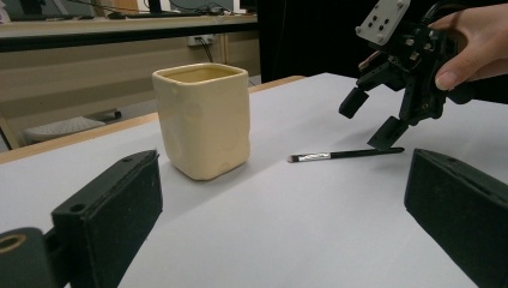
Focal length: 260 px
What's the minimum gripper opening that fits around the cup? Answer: 3.9 inches
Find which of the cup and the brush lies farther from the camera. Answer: the brush
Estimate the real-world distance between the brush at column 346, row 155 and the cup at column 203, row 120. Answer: 7.4 inches
